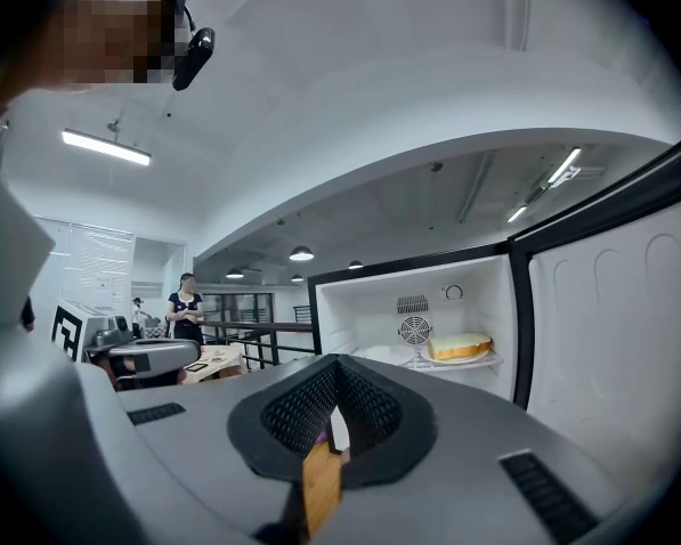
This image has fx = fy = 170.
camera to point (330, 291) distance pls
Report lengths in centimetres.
38.7
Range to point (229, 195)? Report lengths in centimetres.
221.1
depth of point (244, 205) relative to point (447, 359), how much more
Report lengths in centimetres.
169.0
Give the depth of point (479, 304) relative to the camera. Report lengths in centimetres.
34.2
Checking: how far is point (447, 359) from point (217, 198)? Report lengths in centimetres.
343.6
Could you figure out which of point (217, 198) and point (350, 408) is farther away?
point (217, 198)
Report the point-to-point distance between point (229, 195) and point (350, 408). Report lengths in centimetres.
297.9
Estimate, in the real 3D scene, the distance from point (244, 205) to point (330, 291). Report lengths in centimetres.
219.9
